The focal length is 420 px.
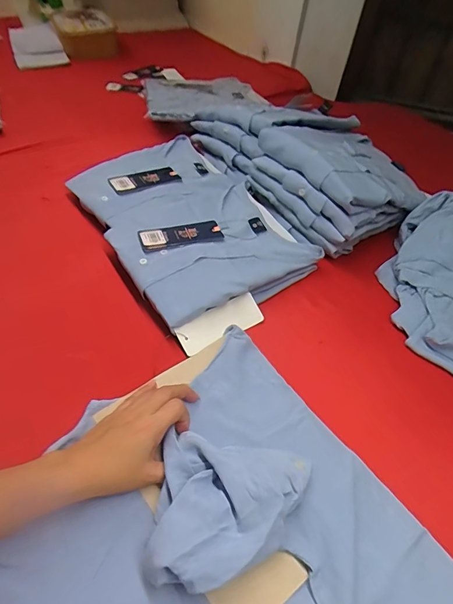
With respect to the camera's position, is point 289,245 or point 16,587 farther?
point 289,245

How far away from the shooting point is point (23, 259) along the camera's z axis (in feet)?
2.23

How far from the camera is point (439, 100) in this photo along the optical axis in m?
1.46

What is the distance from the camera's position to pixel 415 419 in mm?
515

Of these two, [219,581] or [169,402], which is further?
[169,402]

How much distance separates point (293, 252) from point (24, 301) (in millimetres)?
425

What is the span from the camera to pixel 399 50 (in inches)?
54.67

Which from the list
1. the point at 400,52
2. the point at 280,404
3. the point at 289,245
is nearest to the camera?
the point at 280,404

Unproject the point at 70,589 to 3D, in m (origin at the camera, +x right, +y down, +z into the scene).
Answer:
(-0.134, 0.247, 0.360)

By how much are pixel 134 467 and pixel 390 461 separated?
30.3cm

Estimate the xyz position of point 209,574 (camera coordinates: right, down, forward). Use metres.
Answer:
(-0.014, 0.221, 0.341)

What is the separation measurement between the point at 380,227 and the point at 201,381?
40.6cm

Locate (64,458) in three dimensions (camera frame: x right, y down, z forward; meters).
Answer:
(-0.148, 0.143, 0.383)

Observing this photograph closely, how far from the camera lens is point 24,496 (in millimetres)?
351

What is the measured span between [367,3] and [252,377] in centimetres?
111.0

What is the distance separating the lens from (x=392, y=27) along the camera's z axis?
1.29 m

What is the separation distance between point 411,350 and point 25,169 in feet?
2.52

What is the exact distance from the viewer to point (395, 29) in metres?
1.31

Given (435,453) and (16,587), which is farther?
(435,453)

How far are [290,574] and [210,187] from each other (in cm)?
58.2

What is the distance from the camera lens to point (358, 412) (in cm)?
52.5

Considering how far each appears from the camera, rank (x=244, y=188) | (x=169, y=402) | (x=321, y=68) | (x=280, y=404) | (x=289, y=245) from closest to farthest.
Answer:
1. (x=169, y=402)
2. (x=280, y=404)
3. (x=289, y=245)
4. (x=244, y=188)
5. (x=321, y=68)

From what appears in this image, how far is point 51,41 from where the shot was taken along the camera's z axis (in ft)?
3.29
